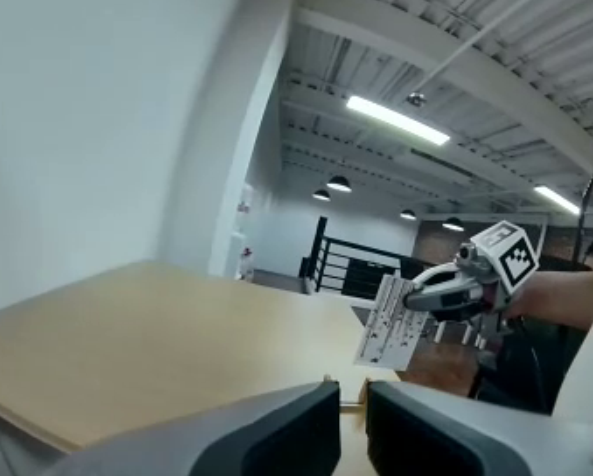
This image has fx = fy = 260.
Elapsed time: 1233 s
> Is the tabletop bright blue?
No, the tabletop is a light tan wood color.
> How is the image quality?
Somewhat soft, with wide-angle distortion.
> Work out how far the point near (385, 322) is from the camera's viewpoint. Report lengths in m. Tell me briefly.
The depth is 0.35 m.
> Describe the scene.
A light wooden table stands beside a white wall in a large room with an exposed white ceiling and hanging lamps. On the right, a person's arm extends with a gripper device carrying a black-and-white square marker, next to a white sheet with dark markings. Dark gripper fingers are visible at the bottom edge.
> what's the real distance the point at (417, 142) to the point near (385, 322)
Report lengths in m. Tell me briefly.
4.16 m
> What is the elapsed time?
The elapsed time is 1233 seconds.
